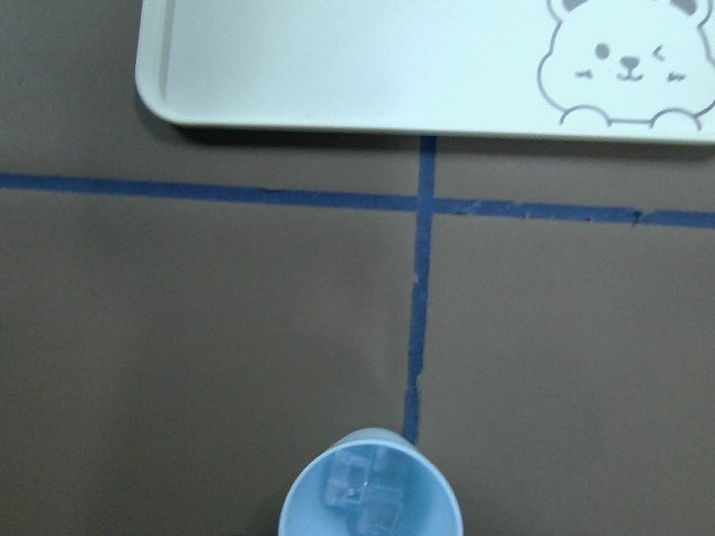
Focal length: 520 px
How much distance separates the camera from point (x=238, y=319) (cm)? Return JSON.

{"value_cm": 31.1}

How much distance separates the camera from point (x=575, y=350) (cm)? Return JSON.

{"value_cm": 30.2}

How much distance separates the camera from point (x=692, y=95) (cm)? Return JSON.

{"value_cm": 31.6}

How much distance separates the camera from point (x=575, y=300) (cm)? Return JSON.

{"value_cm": 30.6}

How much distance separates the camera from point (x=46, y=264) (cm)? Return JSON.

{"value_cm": 31.8}

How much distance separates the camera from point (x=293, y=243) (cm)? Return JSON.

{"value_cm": 31.5}

